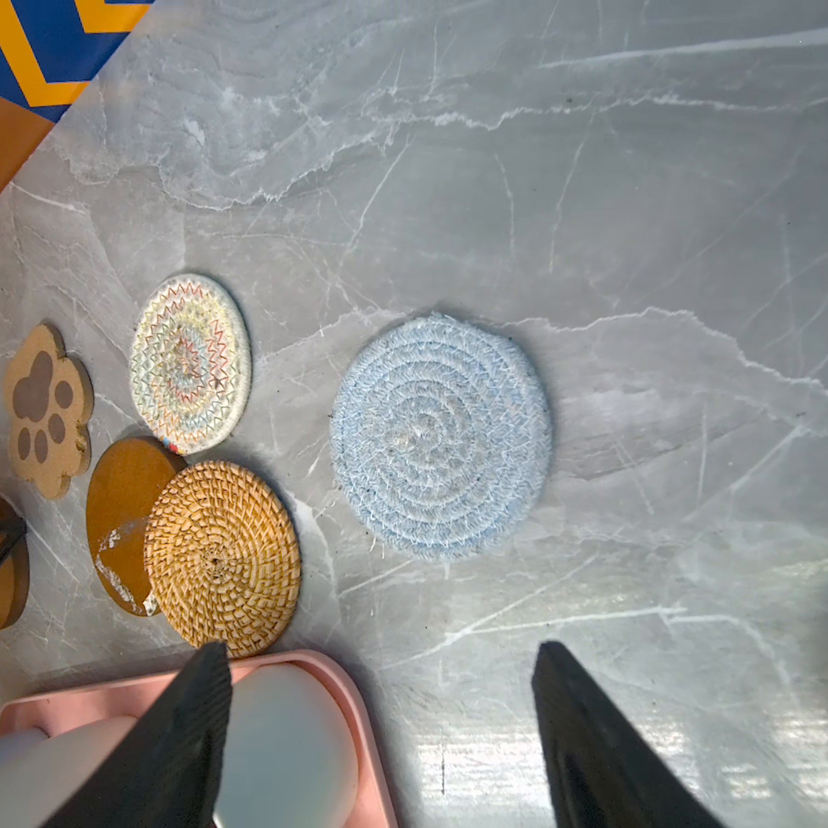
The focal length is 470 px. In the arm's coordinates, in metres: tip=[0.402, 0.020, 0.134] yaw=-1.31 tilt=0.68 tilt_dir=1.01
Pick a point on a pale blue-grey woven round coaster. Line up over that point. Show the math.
Pale blue-grey woven round coaster: at (439, 415)
Spot straight below the gripper: (515, 531)
Gap right in the picture ≈ -0.034 m
Gap up in the picture ≈ 0.045 m
Picture right, in the arm's axes = (cos(yaw), sin(yaw)) = (cos(-1.31), sin(-1.31)) = (0.258, -0.966)
Picture up, in the arm's axes = (-sin(yaw), cos(yaw)) = (0.966, 0.258)
Move = gap right × picture right + gap up × picture up = -0.034 × (0.258, -0.966) + 0.045 × (0.966, 0.258) = (0.035, 0.044) m
Target = tip + move = (0.402, 0.020) + (0.035, 0.044) = (0.437, 0.064) m
Distance to move = √(0.035² + 0.044²) = 0.056 m
Lined up before moving (within 0.02 m)? 0.056 ≥ 0.02, so no
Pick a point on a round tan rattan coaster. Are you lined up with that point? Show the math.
Round tan rattan coaster: at (219, 547)
Spot straight below the gripper: (515, 531)
Gap right in the picture ≈ -0.169 m
Gap up in the picture ≈ -0.026 m
Picture right, in the arm's axes = (cos(yaw), sin(yaw)) = (cos(-1.31), sin(-1.31)) = (0.258, -0.966)
Picture up, in the arm's axes = (-sin(yaw), cos(yaw)) = (0.966, 0.258)
Move = gap right × picture right + gap up × picture up = -0.169 × (0.258, -0.966) + (-0.026) × (0.966, 0.258) = (-0.069, 0.157) m
Target = tip + move = (0.402, 0.020) + (-0.069, 0.157) = (0.333, 0.177) m
Distance to move = √((-0.069)² + 0.157²) = 0.171 m
Lined up (within 0.02 m)? 0.171 ≥ 0.02, so no
